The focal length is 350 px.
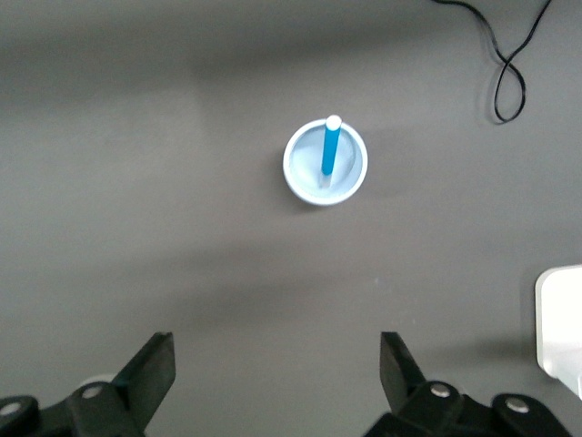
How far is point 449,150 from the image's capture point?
46.8cm

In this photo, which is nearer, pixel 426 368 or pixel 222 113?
pixel 222 113

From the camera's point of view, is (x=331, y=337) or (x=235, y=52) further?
(x=331, y=337)

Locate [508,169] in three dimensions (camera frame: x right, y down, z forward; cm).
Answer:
(29.1, -6.7, 47.1)

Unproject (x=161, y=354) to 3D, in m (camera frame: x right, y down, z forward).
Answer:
(-0.052, 0.053, 0.138)

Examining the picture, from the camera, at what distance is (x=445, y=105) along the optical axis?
456 millimetres

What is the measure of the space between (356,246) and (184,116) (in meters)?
0.293

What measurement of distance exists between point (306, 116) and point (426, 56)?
171 mm

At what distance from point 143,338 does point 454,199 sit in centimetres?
49.7

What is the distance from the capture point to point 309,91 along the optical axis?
456mm

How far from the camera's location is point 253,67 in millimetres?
451

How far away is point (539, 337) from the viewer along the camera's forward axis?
511mm

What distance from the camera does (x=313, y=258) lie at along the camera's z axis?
1.647ft

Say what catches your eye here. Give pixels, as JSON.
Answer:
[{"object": "blue cup", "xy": [320, 164]}]

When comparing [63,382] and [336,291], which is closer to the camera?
[336,291]

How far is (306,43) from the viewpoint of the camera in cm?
44.4

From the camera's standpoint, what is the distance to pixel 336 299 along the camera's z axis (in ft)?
1.686

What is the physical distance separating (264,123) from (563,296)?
484 mm
